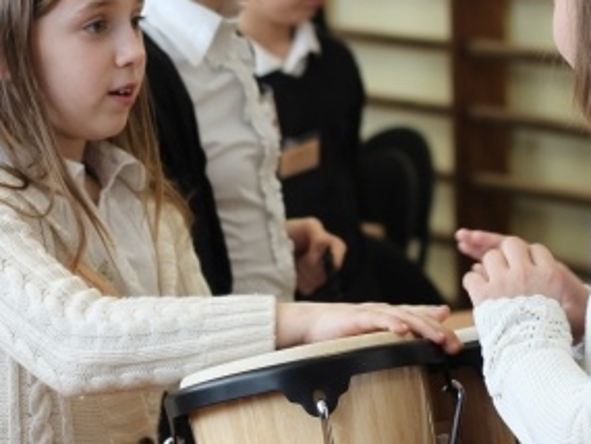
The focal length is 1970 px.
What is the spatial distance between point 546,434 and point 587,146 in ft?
12.9

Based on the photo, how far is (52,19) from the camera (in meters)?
2.12

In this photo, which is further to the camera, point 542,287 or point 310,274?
point 310,274

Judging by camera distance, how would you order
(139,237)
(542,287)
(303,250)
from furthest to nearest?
1. (303,250)
2. (139,237)
3. (542,287)

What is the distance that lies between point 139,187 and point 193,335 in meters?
0.42

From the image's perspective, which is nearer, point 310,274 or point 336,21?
point 310,274

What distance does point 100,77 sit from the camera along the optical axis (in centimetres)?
212

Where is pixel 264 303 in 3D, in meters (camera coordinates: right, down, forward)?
(-0.03, 0.08, 1.95)

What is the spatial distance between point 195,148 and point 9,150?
1.71 feet

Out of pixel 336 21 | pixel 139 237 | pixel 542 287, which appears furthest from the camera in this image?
pixel 336 21

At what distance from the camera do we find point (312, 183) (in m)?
3.53

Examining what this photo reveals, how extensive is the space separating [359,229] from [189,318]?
1629 millimetres

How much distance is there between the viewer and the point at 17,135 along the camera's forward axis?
6.95 feet

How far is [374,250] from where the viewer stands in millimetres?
4215

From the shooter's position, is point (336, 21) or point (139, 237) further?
point (336, 21)

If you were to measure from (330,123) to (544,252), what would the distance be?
1.92 m

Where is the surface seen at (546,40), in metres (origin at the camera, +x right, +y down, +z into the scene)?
(0.72, -0.52, 5.72)

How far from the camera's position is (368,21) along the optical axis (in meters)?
6.42

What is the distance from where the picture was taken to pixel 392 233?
5024 mm

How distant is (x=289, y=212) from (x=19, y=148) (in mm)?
1362

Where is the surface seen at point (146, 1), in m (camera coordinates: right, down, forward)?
(-0.20, -0.30, 2.68)

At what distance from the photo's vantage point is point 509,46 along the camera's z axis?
5.80m

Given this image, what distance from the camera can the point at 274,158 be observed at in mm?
2779
